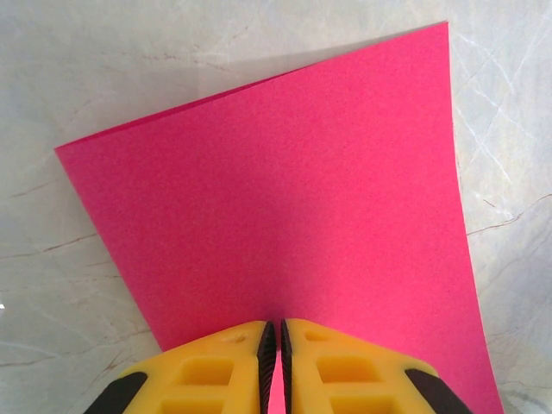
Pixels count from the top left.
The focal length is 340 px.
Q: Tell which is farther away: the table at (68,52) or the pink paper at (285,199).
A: The pink paper
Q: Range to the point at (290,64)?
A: 7 centimeters
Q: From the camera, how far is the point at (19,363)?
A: 7 centimeters
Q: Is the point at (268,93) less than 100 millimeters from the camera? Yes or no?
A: Yes
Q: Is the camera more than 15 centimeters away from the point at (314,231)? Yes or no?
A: No
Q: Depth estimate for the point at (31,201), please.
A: 6 centimeters
